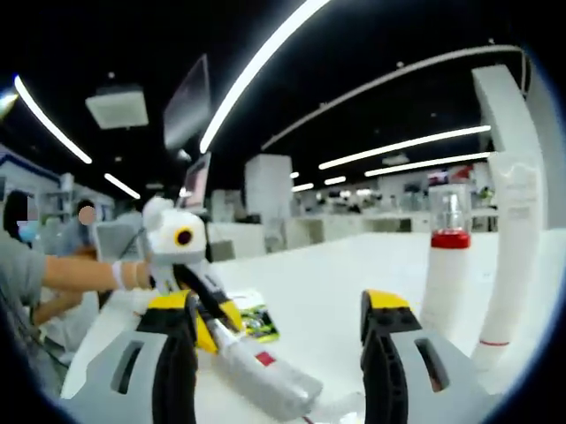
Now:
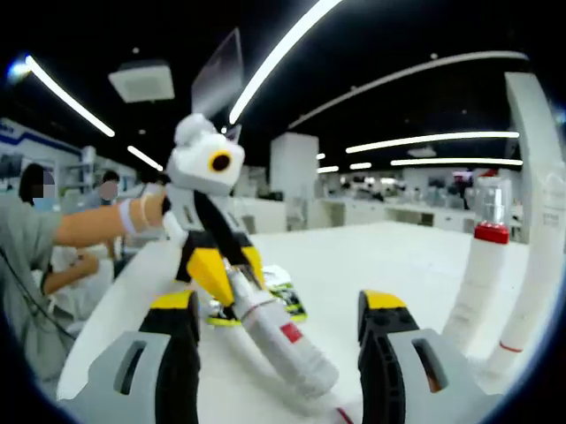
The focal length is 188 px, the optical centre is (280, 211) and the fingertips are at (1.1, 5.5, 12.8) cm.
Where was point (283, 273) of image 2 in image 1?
[256, 295]
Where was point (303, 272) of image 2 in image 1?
[278, 293]
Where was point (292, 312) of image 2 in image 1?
[265, 332]
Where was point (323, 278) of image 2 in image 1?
[296, 298]
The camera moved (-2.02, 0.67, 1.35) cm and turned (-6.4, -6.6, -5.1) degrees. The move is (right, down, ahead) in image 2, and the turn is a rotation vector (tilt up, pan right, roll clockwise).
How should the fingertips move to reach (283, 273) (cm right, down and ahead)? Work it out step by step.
Same point in image 1: (256, 295)
Lens distortion: small
Corrected for the turn = (256, 295) rotated by (6.4, 6.6, 5.1) degrees = (272, 269)
Shift in x = 272 − 283 = -11 px
Pixels from centre = 272 − 280 = -8 px
Depth = (focal length × move right − pixels from centre × move ahead) ÷ shift = (188 × (-2.02) − (-8) × 1.35) ÷ (-11) = (-379.76 − (-10.8)) ÷ (-11) = -368.96 ÷ (-11) = 33.5 cm
Right of the camera ≈ 0.6 cm
Down from the camera ≈ 11.5 cm
From the fingertips = (right, down, depth) − fingertips = (0.6, 11.5, 33.5) − (1.1, 5.5, 12.8) = (-0.5, 6.0, 20.7) cm
Would the fingertips close on that exact spot? no
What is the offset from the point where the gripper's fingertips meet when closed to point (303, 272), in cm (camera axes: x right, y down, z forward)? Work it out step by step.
Same point in image 1: (278, 293)
Lens distortion: too large to triangulate
Estimated depth ≈ 33.6 cm
Right of the camera ≈ 4.4 cm
Down from the camera ≈ 11.4 cm
From the fingertips = (right, down, depth) − fingertips = (4.4, 11.4, 33.6) − (1.1, 5.5, 12.8) = (3.3, 5.9, 20.8) cm
Would the fingertips close on that exact spot? no
